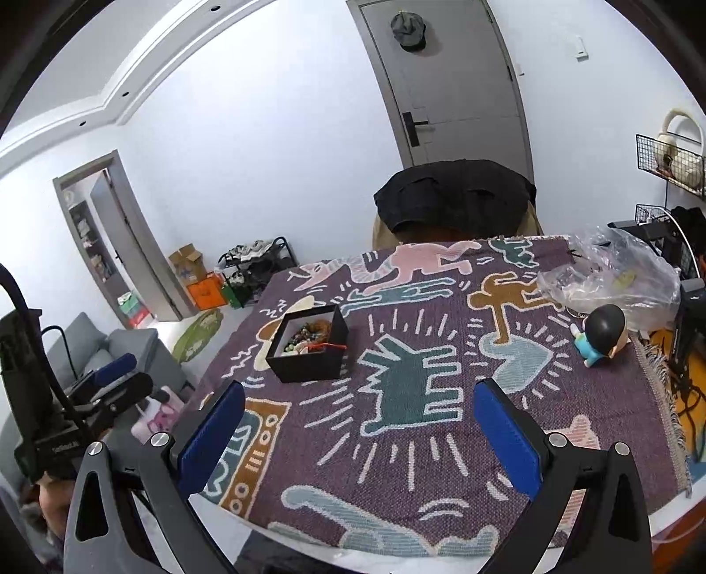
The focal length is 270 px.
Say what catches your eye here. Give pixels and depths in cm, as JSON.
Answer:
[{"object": "patterned blanket", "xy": [411, 389], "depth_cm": 34.7}]

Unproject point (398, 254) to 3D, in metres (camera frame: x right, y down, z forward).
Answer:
(0.096, -0.116, 0.623)

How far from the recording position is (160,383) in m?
1.28

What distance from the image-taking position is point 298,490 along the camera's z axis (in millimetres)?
264

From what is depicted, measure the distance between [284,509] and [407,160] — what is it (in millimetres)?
1804

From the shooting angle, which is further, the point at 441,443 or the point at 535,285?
the point at 535,285

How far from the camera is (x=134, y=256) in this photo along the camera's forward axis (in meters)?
2.19

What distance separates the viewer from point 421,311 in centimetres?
47.0

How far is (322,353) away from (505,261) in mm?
414

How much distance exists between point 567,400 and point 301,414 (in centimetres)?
35.8

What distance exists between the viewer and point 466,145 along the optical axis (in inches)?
55.51

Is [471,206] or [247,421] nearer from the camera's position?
[247,421]

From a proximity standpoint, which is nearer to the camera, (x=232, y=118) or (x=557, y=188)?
(x=557, y=188)

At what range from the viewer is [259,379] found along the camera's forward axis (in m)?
0.45

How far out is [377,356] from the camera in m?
0.41

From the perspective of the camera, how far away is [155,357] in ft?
4.21

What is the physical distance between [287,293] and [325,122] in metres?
1.42

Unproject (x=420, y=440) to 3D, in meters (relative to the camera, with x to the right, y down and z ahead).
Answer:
(0.072, 0.158, 0.281)
